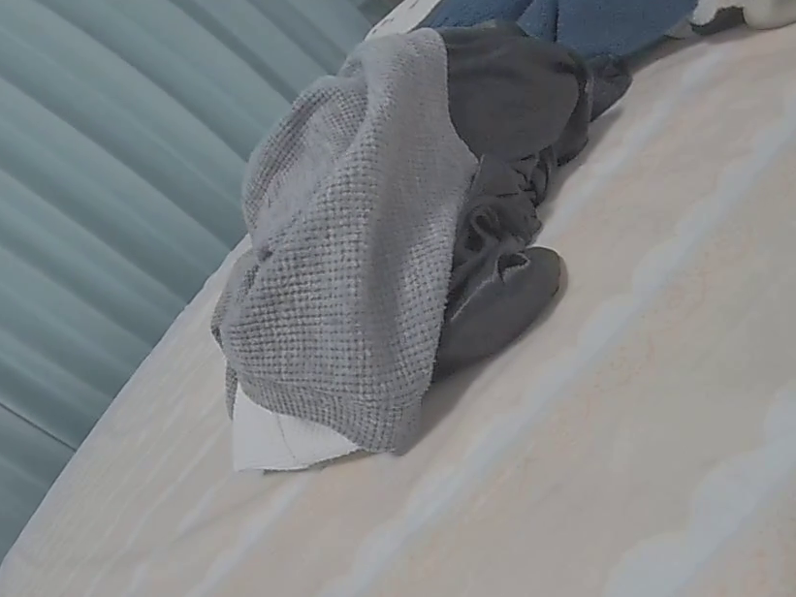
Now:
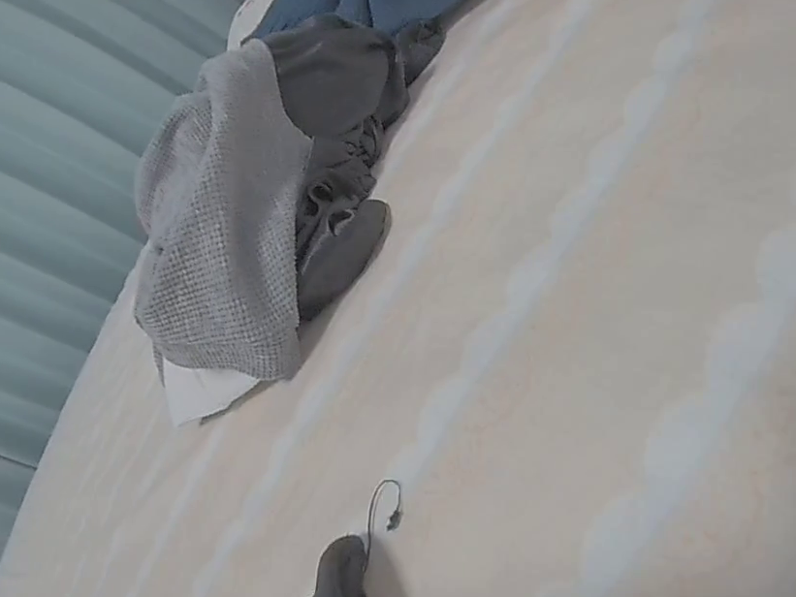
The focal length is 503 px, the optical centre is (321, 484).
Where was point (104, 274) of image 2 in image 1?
[184, 272]
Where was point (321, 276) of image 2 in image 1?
[471, 332]
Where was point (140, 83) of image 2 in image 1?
[257, 87]
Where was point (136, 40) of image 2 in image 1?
[261, 42]
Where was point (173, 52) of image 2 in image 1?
[295, 62]
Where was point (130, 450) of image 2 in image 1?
[174, 473]
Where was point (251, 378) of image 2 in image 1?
[350, 443]
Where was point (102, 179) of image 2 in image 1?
[201, 176]
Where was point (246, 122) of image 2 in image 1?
[408, 116]
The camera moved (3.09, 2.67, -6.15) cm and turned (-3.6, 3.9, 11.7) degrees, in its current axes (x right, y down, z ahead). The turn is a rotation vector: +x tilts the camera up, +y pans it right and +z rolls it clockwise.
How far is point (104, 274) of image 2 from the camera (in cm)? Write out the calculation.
Match in image 1: (184, 272)
Lens distortion: too large to triangulate
Depth by eye ≈ 133.5 cm
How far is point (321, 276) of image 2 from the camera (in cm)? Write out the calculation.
Match in image 1: (471, 332)
Lens distortion: too large to triangulate
Depth by eye ≈ 24.4 cm
